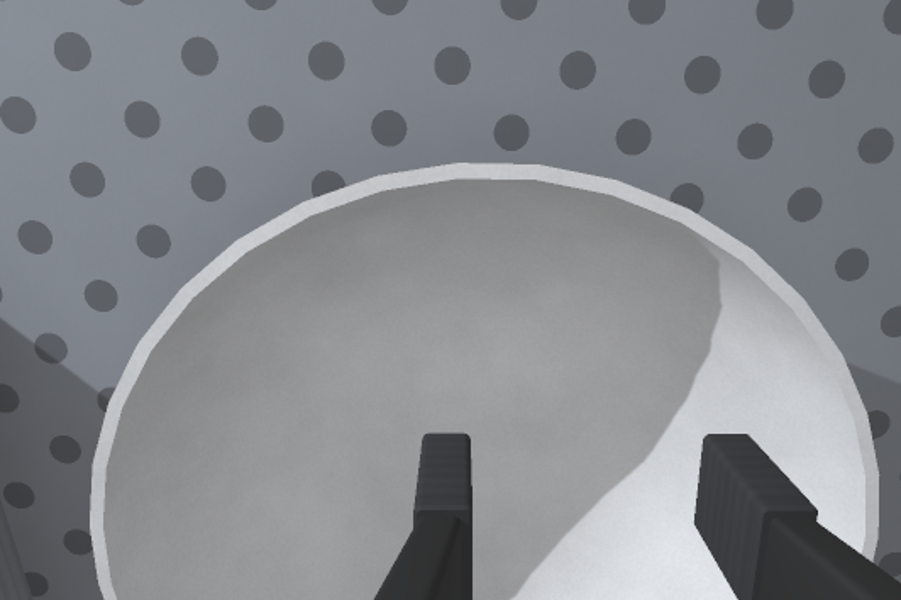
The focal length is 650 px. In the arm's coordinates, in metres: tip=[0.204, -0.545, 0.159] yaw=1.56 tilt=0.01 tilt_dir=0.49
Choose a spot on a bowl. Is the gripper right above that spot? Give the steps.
Bowl: at (552, 399)
Spot straight below the gripper: (535, 339)
Gap right in the picture ~ 0.006 m
Gap up in the picture ~ -0.019 m
Picture right, in the arm's axes = (cos(yaw), sin(yaw)) = (cos(1.56), sin(1.56)) = (0.011, 1.000)
Picture up, in the arm's axes = (-sin(yaw), cos(yaw)) = (-1.000, 0.011)
Move = gap right * picture right + gap up * picture up = 0.006 * (0.011, 1.000) + (-0.019) * (-1.000, 0.011) = (0.019, 0.006) m
Target = tip + move = (0.204, -0.545) + (0.019, 0.006) = (0.223, -0.539) m
Length of the move = sqrt(0.019**2 + 0.006**2) = 0.01992 m
Lined up (within 0.02 m)? 0.01992 < 0.02, so yes
